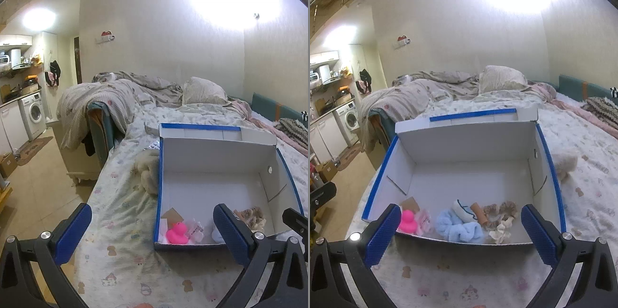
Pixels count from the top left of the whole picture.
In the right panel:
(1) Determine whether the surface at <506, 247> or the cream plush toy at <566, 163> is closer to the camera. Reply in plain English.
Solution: Depth-wise, of the surface at <506, 247> and the cream plush toy at <566, 163>, the nearer is the surface at <506, 247>.
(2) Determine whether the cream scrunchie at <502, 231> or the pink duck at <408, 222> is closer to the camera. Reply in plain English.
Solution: Depth-wise, of the cream scrunchie at <502, 231> and the pink duck at <408, 222>, the nearer is the cream scrunchie.
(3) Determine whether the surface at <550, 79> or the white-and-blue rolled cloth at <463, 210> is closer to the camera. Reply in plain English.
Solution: Depth-wise, of the surface at <550, 79> and the white-and-blue rolled cloth at <463, 210>, the nearer is the white-and-blue rolled cloth at <463, 210>.
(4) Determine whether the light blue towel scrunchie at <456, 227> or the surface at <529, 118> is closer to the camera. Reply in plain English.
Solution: Depth-wise, of the light blue towel scrunchie at <456, 227> and the surface at <529, 118>, the nearer is the light blue towel scrunchie at <456, 227>.
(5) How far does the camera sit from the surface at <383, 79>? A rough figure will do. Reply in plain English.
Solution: The estimated depth of the surface at <383, 79> from the camera is 125 inches.
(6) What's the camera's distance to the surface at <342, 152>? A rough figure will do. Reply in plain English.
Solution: The camera is separated from the surface at <342, 152> by 79 inches.
